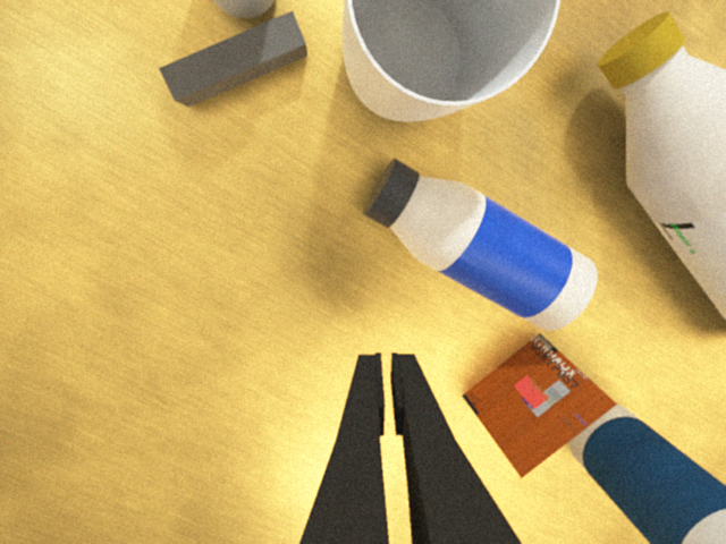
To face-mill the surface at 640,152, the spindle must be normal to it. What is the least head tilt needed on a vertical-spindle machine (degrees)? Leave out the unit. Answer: 90
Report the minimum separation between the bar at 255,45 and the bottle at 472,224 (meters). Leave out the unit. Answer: 0.062
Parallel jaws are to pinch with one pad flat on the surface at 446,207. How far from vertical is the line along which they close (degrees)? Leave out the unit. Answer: 28
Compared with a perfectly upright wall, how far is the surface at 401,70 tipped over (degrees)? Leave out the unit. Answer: 90
